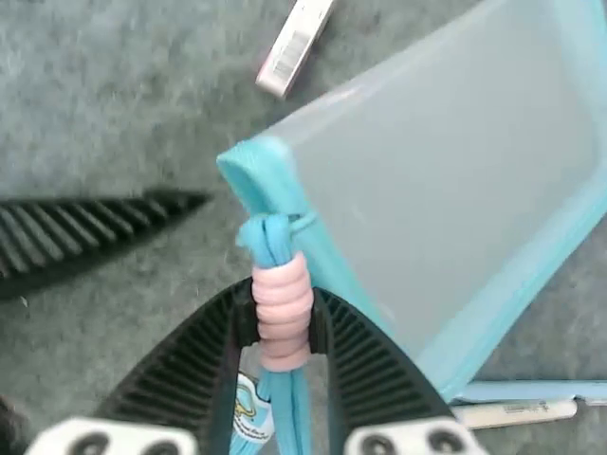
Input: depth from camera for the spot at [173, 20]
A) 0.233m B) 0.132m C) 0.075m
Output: A
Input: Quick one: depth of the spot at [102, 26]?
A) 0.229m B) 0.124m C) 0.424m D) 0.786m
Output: A
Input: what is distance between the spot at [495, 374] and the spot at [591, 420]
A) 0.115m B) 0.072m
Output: B
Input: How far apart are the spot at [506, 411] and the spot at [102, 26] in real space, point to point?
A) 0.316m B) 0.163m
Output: A
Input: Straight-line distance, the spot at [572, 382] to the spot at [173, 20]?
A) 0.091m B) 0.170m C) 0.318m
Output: C
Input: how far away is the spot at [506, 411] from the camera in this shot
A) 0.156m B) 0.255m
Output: B
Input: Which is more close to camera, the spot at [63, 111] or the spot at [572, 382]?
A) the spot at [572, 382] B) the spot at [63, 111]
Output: B
